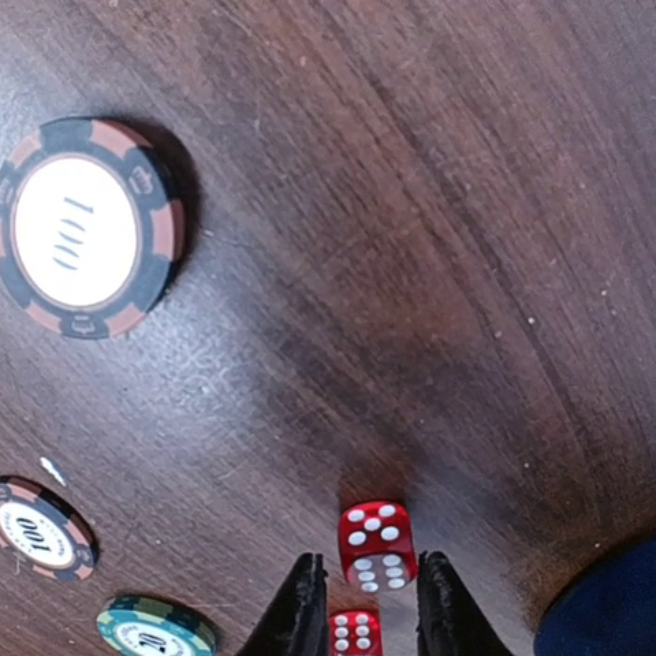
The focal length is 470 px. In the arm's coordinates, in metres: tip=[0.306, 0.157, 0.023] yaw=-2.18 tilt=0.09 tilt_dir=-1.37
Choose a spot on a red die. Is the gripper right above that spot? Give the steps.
Red die: pixel (376, 543)
Going straight down, the gripper lands at: (373, 573)
Gap right in the picture ≈ 0.001 m
Gap up in the picture ≈ 0.008 m
Picture right, in the arm's axes = (cos(yaw), sin(yaw)) = (cos(-2.18), sin(-2.18)) = (-0.572, -0.820)
Picture up, in the arm's axes = (-sin(yaw), cos(yaw)) = (0.820, -0.572)
Move = gap right × picture right + gap up × picture up = 0.001 × (-0.572, -0.820) + 0.008 × (0.820, -0.572) = (0.006, -0.005) m
Target = tip + move = (0.306, 0.157) + (0.006, -0.005) = (0.312, 0.152) m
Distance to move = √(0.006² + (-0.005)²) = 0.008 m
Lined up (within 0.02 m)? 0.008 < 0.02, so yes
